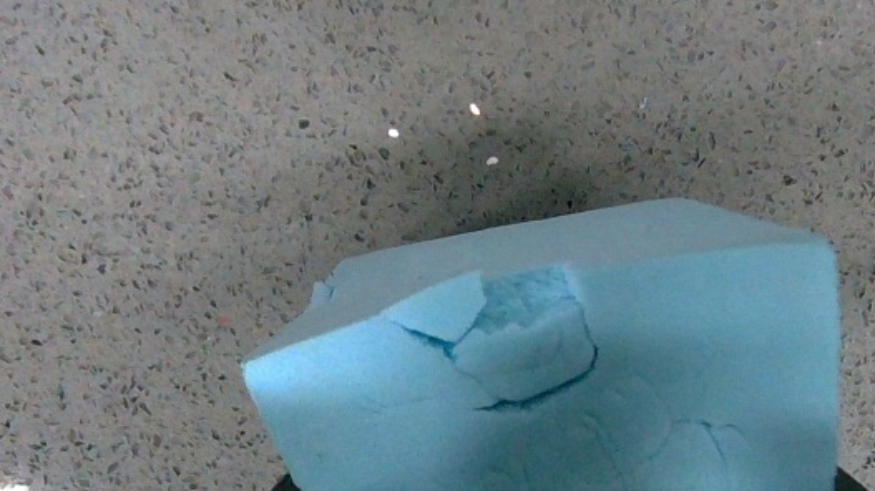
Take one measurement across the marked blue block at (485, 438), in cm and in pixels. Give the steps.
Physical size ≈ 6.0 cm
Edges: (273, 438), (835, 438)
Size in the image = 835 − 273 = 562 px
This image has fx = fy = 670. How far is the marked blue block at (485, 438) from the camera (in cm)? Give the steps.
Depth = focal length × physical size / size in the image = 670 × 6.0 / 562 = 7.2 cm
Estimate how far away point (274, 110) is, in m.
0.189
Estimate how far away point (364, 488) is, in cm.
7.3
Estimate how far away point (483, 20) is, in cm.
19.1
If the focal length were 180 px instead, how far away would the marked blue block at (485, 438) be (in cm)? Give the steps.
Depth = focal length × physical size / size in the image = 180 × 6.0 / 562 = 1.9 cm
